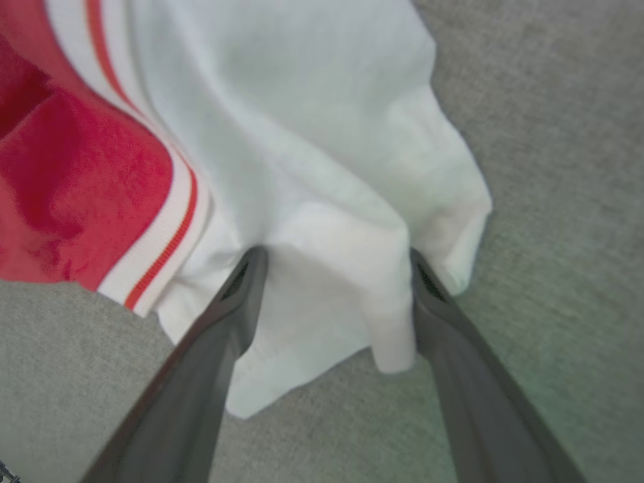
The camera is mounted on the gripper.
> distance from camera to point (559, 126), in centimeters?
7.8
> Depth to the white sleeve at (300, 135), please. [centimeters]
8.4
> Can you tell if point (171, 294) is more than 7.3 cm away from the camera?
Yes
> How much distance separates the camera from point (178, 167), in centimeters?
9.5
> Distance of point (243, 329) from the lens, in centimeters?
8.4
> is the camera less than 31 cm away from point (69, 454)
Yes
